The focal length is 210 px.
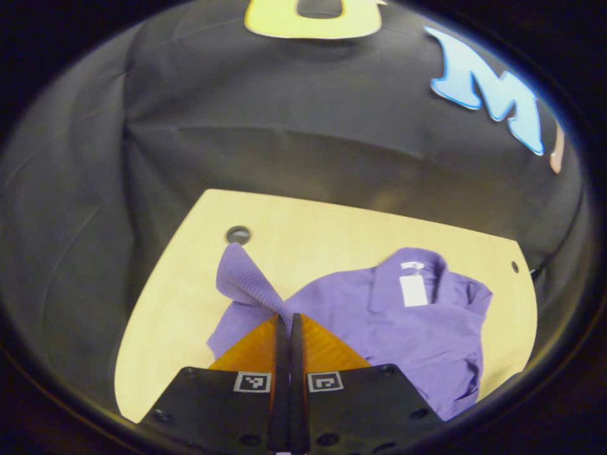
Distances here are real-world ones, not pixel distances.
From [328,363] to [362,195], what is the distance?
19.42 inches

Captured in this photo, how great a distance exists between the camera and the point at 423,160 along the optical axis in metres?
0.383

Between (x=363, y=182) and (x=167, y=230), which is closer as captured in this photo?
(x=363, y=182)

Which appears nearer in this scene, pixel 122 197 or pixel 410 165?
pixel 410 165

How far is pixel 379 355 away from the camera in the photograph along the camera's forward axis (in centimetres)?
22.6

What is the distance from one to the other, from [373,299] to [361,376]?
0.935ft

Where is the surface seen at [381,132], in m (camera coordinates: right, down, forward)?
(0.182, -0.246, 0.391)

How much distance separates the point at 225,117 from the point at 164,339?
62.2cm

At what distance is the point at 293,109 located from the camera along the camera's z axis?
43.1 cm

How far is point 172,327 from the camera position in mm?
267

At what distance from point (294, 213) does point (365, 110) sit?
0.342 metres

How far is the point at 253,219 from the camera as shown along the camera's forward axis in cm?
49.7

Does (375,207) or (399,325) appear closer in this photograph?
(399,325)

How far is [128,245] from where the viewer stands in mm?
683

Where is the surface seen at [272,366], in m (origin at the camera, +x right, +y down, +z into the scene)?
(-0.012, 0.070, 0.069)

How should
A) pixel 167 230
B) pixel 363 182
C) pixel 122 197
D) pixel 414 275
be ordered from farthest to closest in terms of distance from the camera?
pixel 167 230, pixel 122 197, pixel 363 182, pixel 414 275

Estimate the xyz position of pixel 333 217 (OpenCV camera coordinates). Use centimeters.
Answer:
(7.7, -3.0, 51.1)

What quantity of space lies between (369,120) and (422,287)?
0.422 meters

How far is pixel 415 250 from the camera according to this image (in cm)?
39.1

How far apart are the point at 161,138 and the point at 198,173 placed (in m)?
0.227

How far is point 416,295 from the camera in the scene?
12.86 inches

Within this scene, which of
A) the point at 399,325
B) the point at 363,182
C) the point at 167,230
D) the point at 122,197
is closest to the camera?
the point at 399,325

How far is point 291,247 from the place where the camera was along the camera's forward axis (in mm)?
433
